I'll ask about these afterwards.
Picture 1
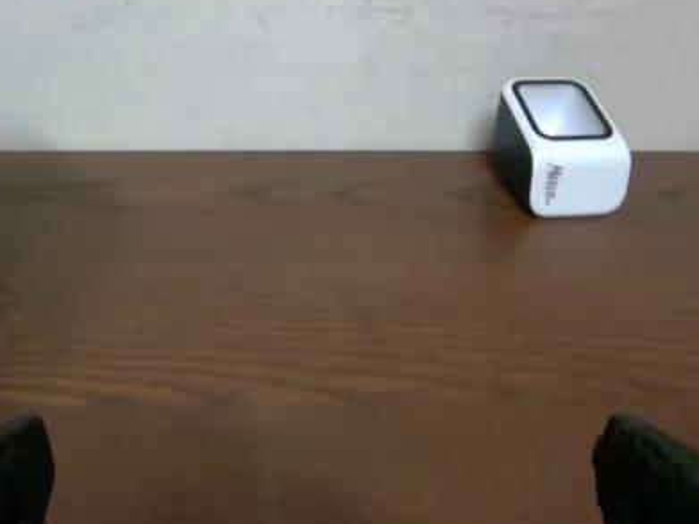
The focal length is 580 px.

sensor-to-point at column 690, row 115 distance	65.6cm
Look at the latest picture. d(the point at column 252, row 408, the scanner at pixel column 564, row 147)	34.1cm
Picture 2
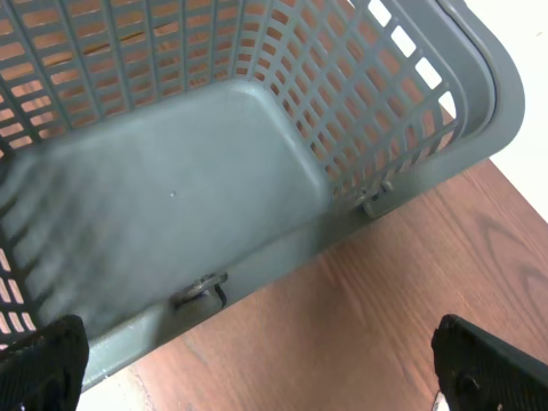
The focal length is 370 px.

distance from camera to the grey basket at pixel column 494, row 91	24.9cm
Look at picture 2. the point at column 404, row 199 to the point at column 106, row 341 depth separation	5.2cm
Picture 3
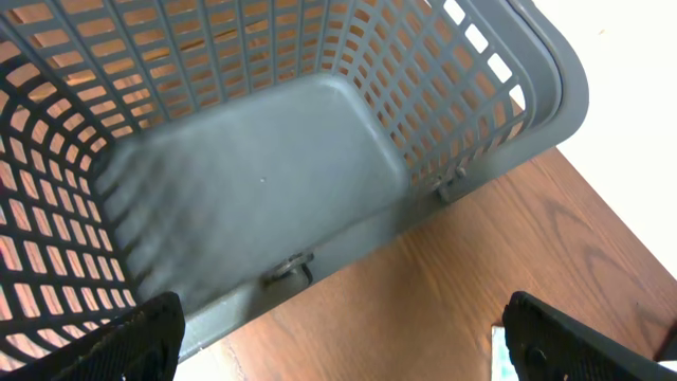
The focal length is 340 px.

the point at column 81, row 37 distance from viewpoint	27.6cm
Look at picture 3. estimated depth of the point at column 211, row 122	45.9cm
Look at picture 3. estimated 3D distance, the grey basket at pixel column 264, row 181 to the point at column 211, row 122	11.0cm
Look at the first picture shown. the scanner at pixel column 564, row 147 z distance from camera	49.1cm
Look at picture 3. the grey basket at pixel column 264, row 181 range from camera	44.7cm
